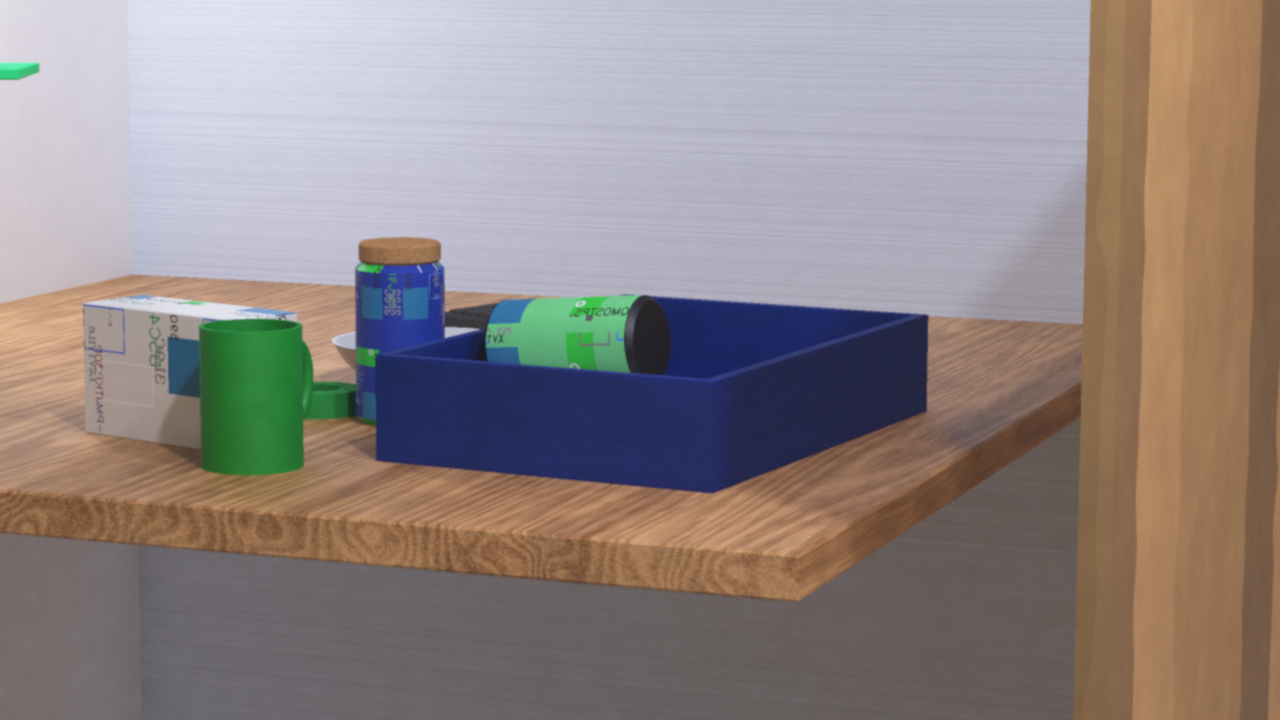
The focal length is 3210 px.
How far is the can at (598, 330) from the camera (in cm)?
230.8
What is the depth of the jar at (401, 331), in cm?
237.1
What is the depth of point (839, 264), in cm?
302.6
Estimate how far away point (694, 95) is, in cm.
305.6
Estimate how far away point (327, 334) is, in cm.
286.6
